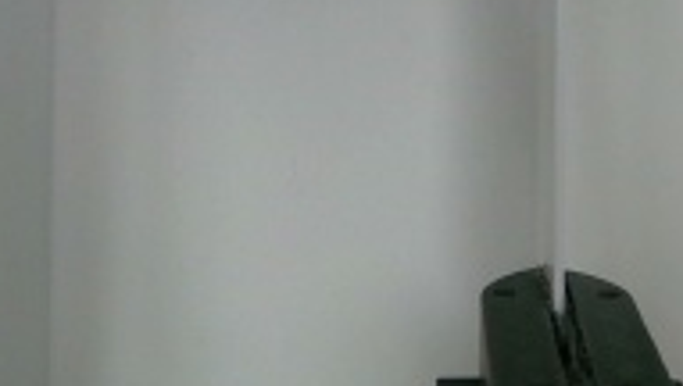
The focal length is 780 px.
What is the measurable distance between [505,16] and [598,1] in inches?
0.90

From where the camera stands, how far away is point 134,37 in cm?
20.6

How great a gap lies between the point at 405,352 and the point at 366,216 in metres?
0.034

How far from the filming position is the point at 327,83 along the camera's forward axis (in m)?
0.195

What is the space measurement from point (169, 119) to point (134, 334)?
0.052 meters

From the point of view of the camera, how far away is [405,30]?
0.194m

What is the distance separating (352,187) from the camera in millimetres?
190

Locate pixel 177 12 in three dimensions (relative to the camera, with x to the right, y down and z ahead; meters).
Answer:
(-0.038, -0.043, 0.205)

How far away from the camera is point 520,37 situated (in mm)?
188

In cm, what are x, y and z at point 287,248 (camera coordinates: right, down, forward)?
(-1.2, 1.4, 19.1)

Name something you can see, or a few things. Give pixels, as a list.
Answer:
- white wall (559, 73)

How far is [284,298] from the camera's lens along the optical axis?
18.9 centimetres

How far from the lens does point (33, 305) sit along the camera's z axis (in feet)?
0.631

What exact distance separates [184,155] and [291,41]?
38 millimetres

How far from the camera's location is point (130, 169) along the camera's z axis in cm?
20.1
